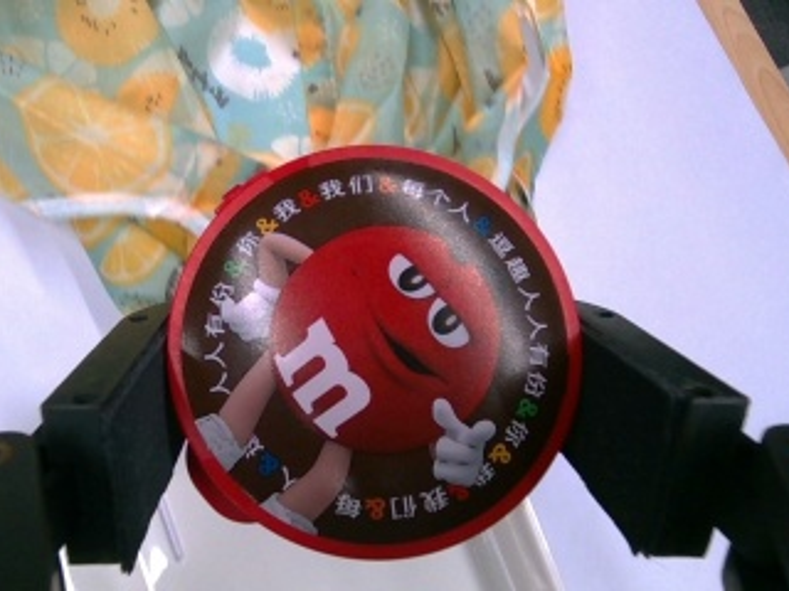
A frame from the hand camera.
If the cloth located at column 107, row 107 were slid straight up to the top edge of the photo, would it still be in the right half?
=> no
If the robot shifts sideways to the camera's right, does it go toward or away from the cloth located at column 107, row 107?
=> away from
